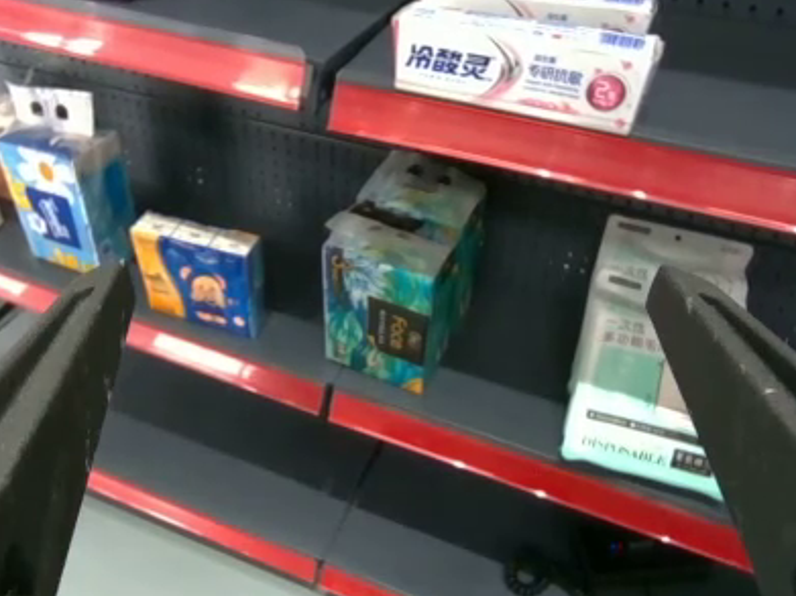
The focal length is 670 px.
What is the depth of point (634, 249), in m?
0.783
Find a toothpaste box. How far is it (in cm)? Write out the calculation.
Position in the image: (542, 70)
Endpoints: (395, 52), (645, 85)
Apparent span = sqrt((645 - 395)^2 + (85 - 52)^2) = 252 px
Real span ≈ 18.4 cm
Distance = focal length * real span / apparent span = 670 * 18.4 / 252 = 48.9 cm
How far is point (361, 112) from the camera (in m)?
0.549
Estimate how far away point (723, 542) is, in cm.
68.0
